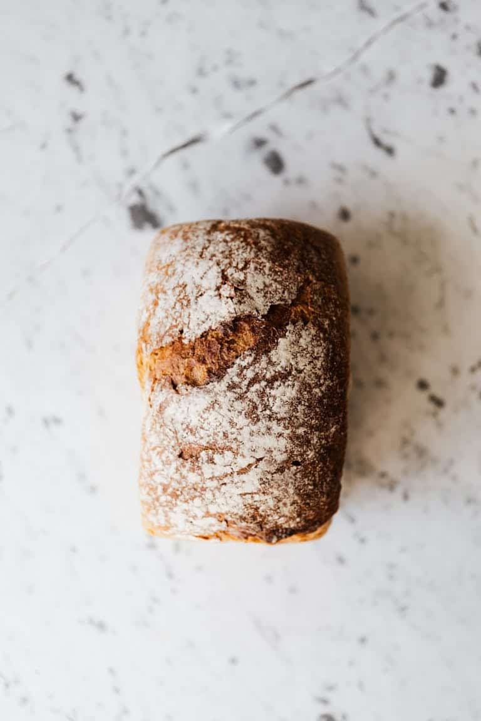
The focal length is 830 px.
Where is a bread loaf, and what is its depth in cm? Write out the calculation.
Pixel: (243, 380)
Endpoints: (238, 539), (247, 222)
Size in the image = sqrt((247 - 238)**2 + (539 - 222)**2) = 317 px
Real size ~ 17.5 cm
Depth = focal length * real size / size in the image = 830 * 17.5 / 317 = 45.8 cm
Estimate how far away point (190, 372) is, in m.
0.452
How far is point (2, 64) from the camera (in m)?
0.574
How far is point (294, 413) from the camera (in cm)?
44.9
